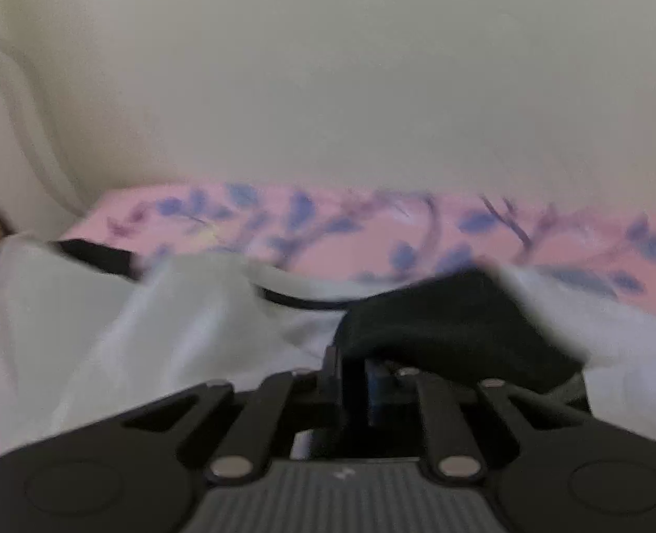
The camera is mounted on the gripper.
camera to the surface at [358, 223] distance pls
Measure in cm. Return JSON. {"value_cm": 28.2}
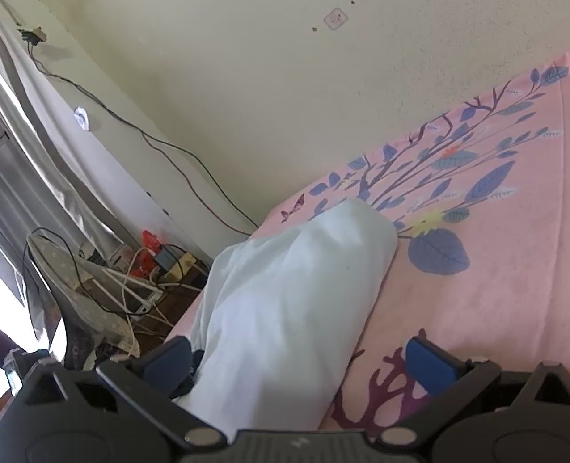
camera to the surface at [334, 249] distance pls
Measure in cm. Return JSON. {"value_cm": 22.7}
